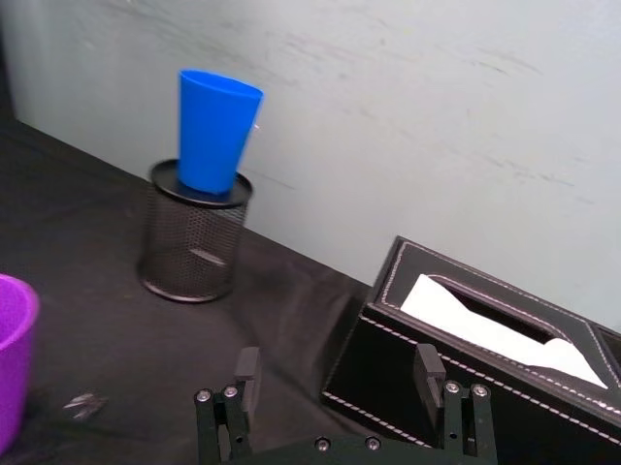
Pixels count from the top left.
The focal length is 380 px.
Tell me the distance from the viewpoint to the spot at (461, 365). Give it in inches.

Maybe 8.9 in.

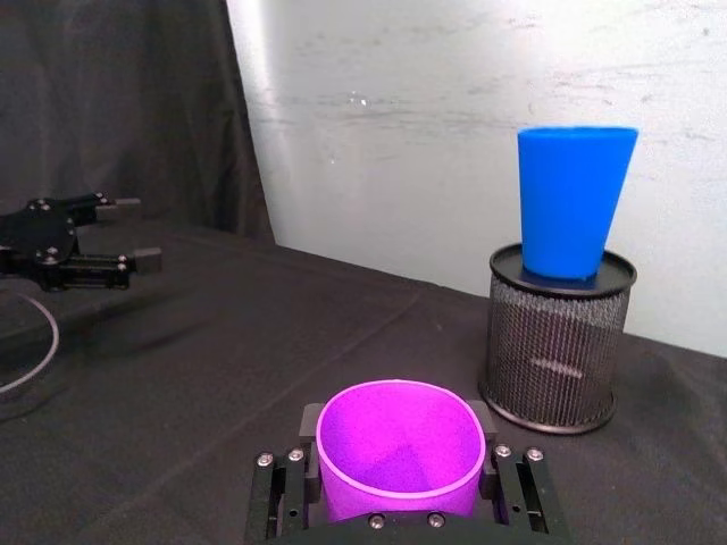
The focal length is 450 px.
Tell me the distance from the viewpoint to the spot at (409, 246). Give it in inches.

Maybe 34.4 in.

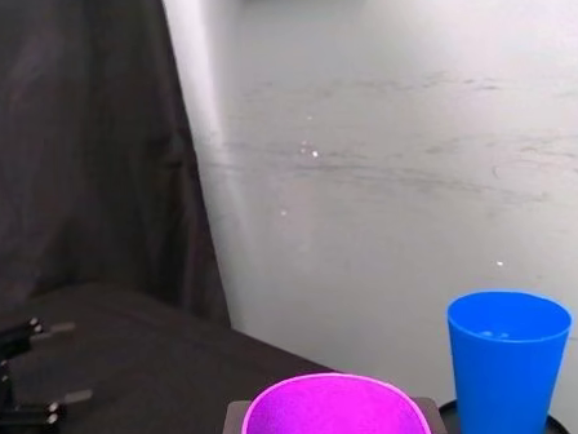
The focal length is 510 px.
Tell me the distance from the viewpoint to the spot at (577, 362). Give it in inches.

Maybe 26.2 in.

